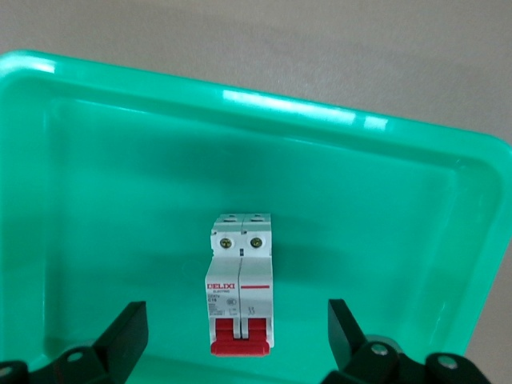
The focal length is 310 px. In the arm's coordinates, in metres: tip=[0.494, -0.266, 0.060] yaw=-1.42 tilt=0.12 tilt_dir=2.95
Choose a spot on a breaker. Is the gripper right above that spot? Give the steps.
Breaker: pixel (238, 282)
Going straight down, the gripper lands at: (237, 305)
Gap right in the picture ≈ 0.001 m
Gap up in the picture ≈ 0.014 m
Picture right, in the arm's axes = (cos(yaw), sin(yaw)) = (cos(-1.42), sin(-1.42)) = (0.150, -0.989)
Picture up, in the arm's axes = (-sin(yaw), cos(yaw)) = (0.989, 0.150)
Move = gap right × picture right + gap up × picture up = 0.001 × (0.150, -0.989) + 0.014 × (0.989, 0.150) = (0.014, 0.001) m
New position = tip + move = (0.494, -0.266) + (0.014, 0.001) = (0.508, -0.265) m
Length of the move = √(0.014² + 0.001²) = 0.014 m
Lined up (within 0.02 m)? 0.014 < 0.02, so yes
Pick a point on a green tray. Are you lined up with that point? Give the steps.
Green tray: pixel (123, 160)
Going straight down, the gripper lands at: (237, 305)
Gap right in the picture ≈ -0.084 m
Gap up in the picture ≈ 0.069 m
Picture right, in the arm's axes = (cos(yaw), sin(yaw)) = (cos(-1.42), sin(-1.42)) = (0.150, -0.989)
Picture up, in the arm's axes = (-sin(yaw), cos(yaw)) = (0.989, 0.150)
Move = gap right × picture right + gap up × picture up = -0.084 × (0.150, -0.989) + 0.069 × (0.989, 0.150) = (0.056, 0.093) m
New position = tip + move = (0.494, -0.266) + (0.056, 0.093) = (0.550, -0.173) m
Length of the move = √(0.056² + 0.093²) = 0.109 m
Lined up (within 0.02 m)? 0.109 ≥ 0.02, so no
